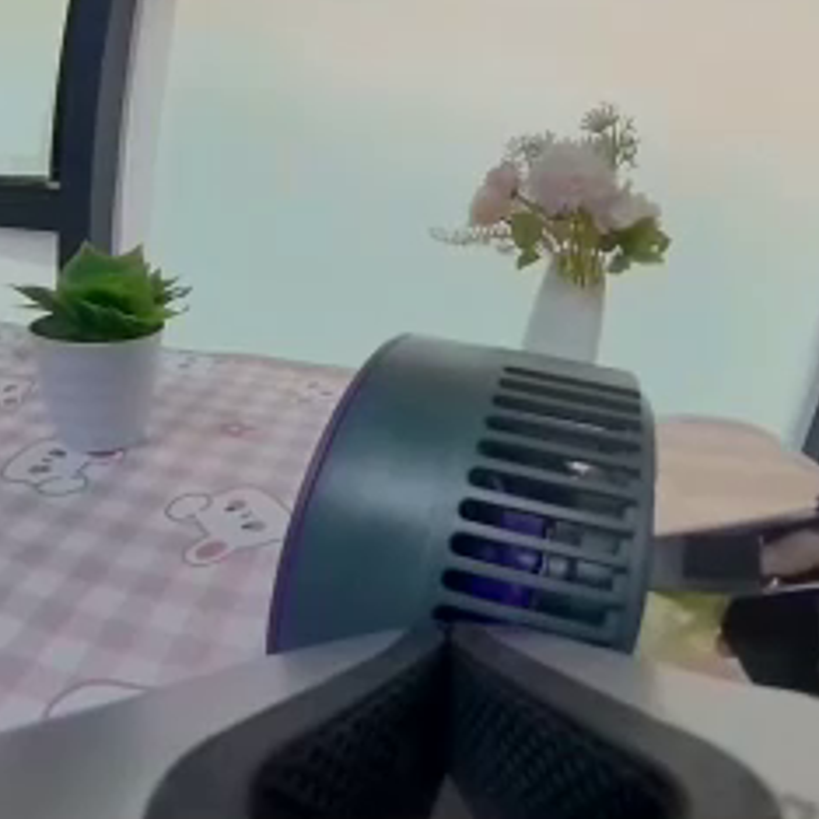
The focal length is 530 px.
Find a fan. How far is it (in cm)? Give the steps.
Location: (498, 498)
Edges: (299, 493), (652, 493)
Span in pixels = 652 - 299 = 353 px
Physical span ≈ 8.8 cm
Distance from the camera = focal length × physical span / span in pixels = 530 × 8.8 / 353 = 13.2 cm
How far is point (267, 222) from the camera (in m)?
1.00
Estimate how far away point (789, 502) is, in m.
0.50
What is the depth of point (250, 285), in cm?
103.7
